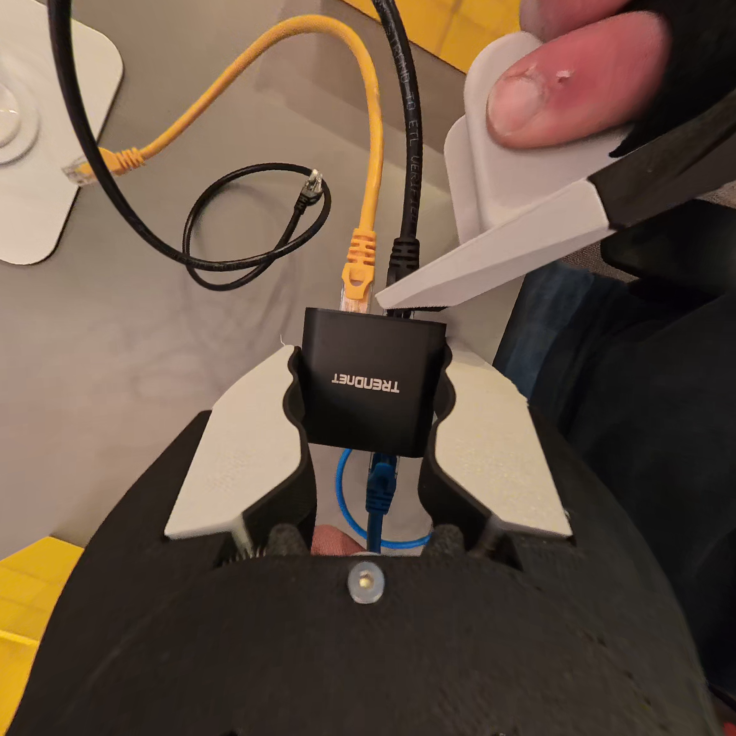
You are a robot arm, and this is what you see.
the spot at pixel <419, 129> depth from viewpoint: 11 centimetres.
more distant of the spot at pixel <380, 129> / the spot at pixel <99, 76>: The spot at pixel <99, 76>.
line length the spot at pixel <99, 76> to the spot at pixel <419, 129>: 37 centimetres.
